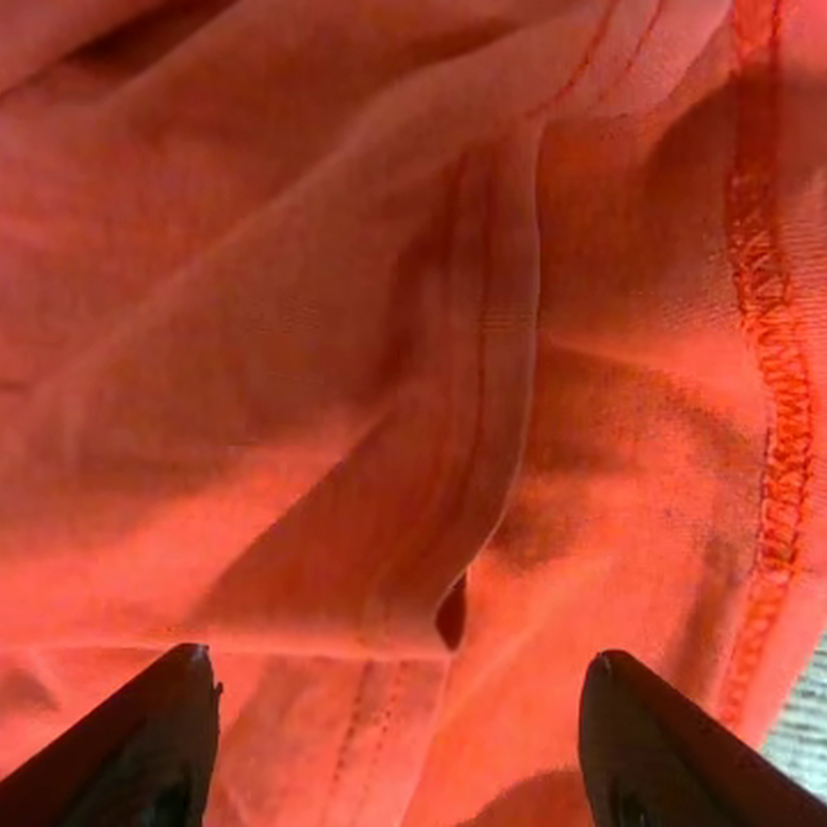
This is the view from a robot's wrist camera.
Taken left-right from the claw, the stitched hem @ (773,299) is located 6 centimeters to the right.
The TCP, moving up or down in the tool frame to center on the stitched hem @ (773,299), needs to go 4 centimeters up.
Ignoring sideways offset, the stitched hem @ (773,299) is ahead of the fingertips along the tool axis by 4 centimeters.
